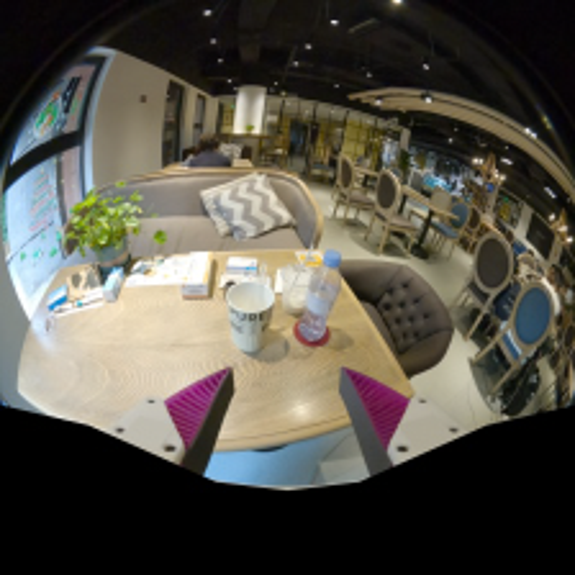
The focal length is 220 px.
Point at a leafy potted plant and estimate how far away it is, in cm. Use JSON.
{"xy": [103, 224], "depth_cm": 45.9}
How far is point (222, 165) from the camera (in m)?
1.738
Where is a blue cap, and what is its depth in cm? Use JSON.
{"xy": [332, 257], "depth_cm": 39.5}
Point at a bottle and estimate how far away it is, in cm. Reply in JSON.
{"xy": [324, 288], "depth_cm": 41.7}
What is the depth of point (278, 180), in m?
1.489
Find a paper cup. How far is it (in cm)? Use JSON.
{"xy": [250, 327], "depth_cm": 40.6}
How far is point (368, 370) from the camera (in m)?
0.463
